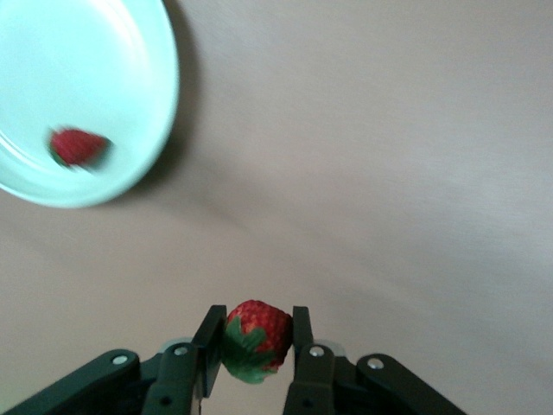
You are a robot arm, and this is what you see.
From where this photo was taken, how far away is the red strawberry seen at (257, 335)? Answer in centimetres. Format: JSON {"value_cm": 13}
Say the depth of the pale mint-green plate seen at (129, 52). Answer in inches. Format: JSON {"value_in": 9}
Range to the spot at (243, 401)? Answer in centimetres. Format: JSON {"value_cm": 32}
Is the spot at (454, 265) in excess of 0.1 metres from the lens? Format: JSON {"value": true}
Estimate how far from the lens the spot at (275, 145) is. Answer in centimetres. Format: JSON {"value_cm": 25}
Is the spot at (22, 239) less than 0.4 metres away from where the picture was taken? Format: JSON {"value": true}
